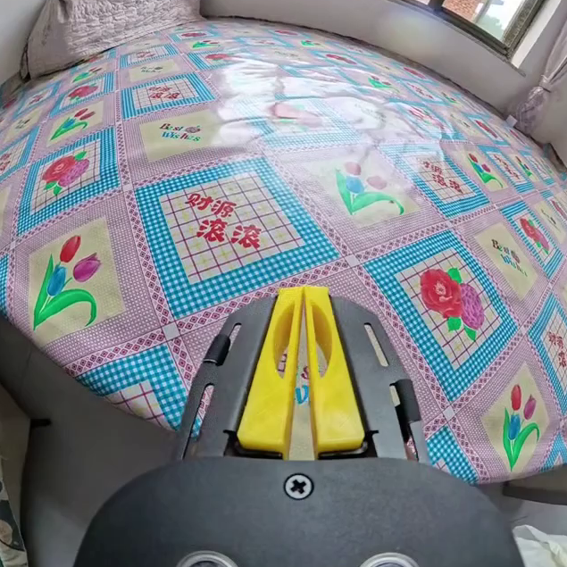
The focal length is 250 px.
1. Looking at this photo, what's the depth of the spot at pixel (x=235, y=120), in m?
0.51 m
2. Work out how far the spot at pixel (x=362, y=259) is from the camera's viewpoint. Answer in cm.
38 cm
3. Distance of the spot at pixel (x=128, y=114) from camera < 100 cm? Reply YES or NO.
YES
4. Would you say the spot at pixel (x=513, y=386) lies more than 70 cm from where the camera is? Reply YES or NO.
NO
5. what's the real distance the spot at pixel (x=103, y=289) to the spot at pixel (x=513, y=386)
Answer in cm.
71 cm
